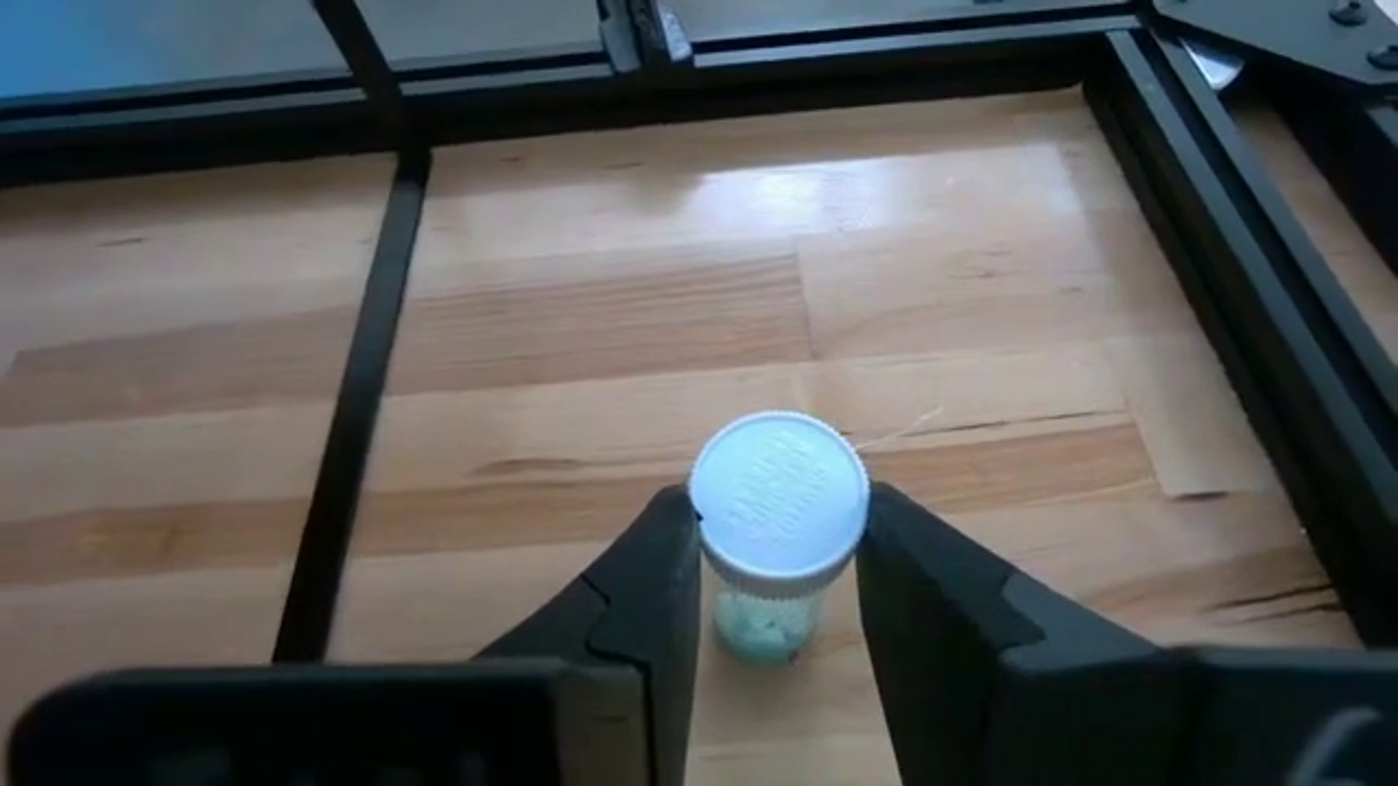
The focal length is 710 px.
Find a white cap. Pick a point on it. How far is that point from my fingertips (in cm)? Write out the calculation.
Where the fingertips would meet: pixel (782, 513), depth ≈ 10.9 cm
White cap: pixel (778, 479), depth ≈ 10.2 cm
Forward = object depth - fingertip depth = 10.2 - 10.9 = -0.7 cm
Right of the fingertips ≈ -0.1 cm
Down from the fingertips ≈ -0.6 cm
Total distance = sqrt(forward^2 + right^2 + down^2) = sqrt((-0.7)^2 + (-0.1)^2 + (-0.6)^2) = 0.9 cm
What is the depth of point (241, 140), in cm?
23.6
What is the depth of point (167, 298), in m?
0.21
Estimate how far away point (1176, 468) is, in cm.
16.5
